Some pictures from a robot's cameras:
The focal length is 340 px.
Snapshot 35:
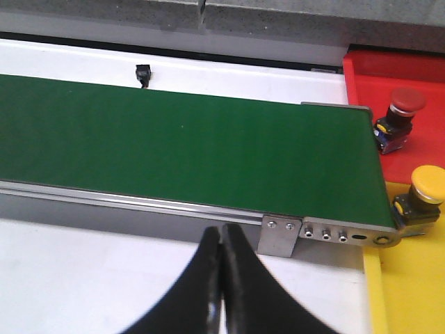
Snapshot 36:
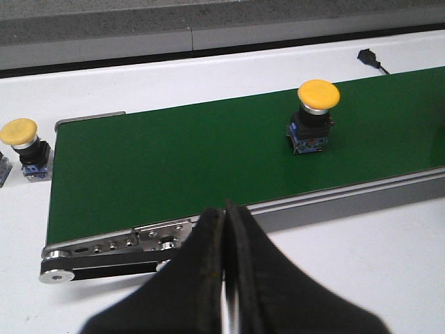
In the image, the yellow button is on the right.
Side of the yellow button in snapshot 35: right.
